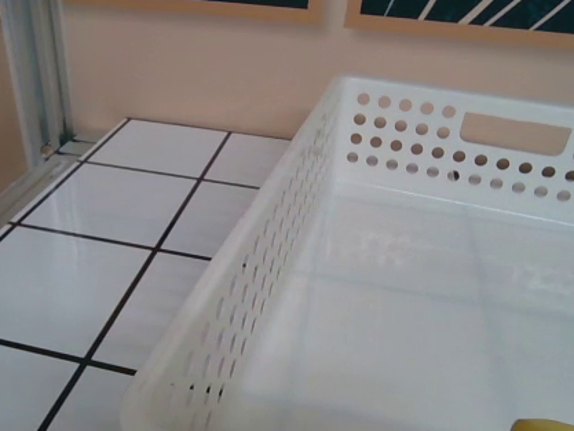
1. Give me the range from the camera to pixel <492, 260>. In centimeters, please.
approximately 36.0 centimeters
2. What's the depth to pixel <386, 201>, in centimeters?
approximately 41.5 centimeters
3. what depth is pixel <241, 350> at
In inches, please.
approximately 9.6 inches
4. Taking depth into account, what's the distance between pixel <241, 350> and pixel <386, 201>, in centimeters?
approximately 20.7 centimeters
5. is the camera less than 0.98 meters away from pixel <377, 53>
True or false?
true
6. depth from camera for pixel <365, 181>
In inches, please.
approximately 16.8 inches
